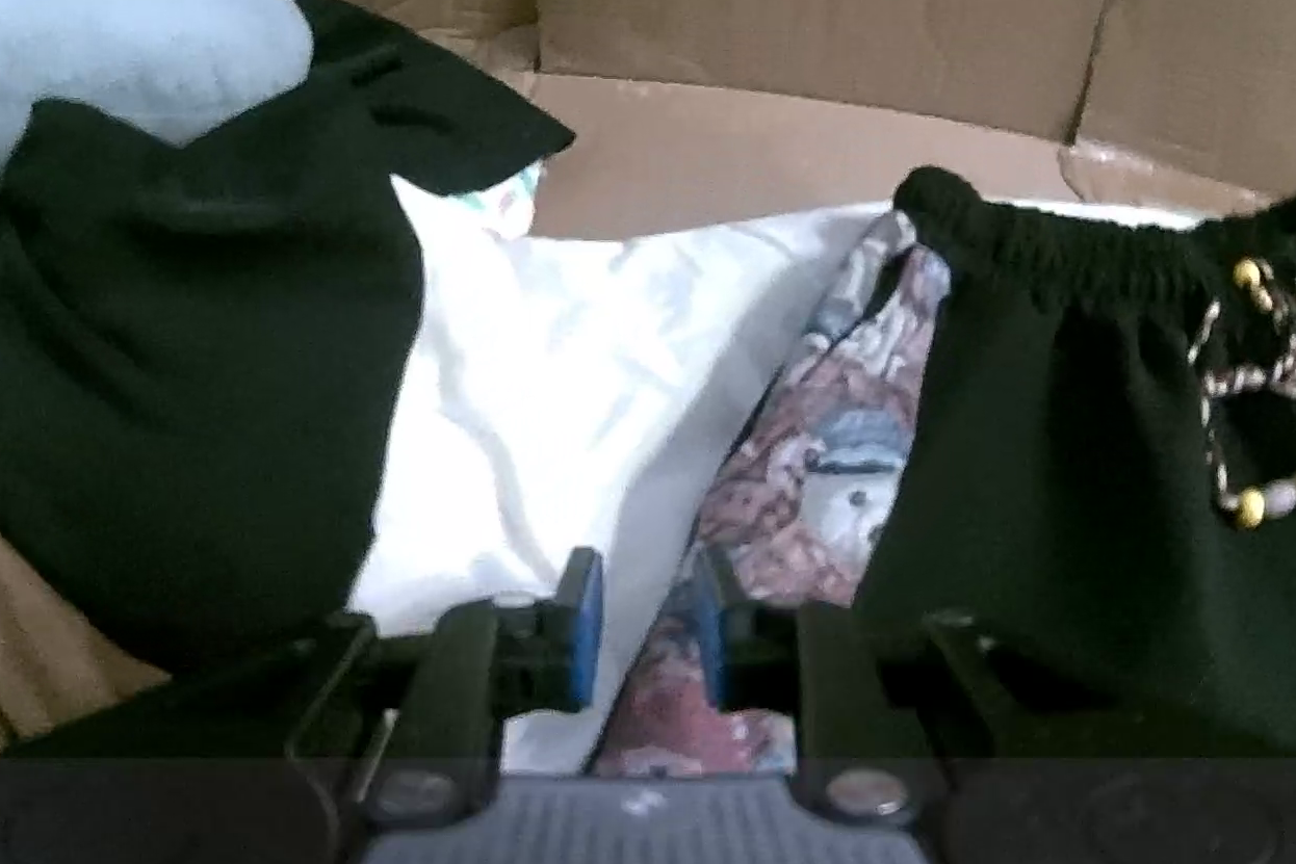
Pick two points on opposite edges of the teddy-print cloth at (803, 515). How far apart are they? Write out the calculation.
Real size ≈ 4.3 cm
Opposite edges: (716, 479), (873, 544)
Size in pixels = √((873 − 716)² + (544 − 479)²) = 170 px
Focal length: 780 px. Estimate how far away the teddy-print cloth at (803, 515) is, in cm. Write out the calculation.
Depth = focal length × real size ÷ size in pixels = 780 × 4.3 ÷ 170 = 19.7 cm
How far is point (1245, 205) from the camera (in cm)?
33.6
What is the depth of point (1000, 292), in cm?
24.0
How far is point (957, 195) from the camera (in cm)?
25.4
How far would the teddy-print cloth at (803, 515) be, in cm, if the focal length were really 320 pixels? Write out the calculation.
Depth = focal length × real size ÷ size in pixels = 320 × 4.3 ÷ 170 = 8.1 cm
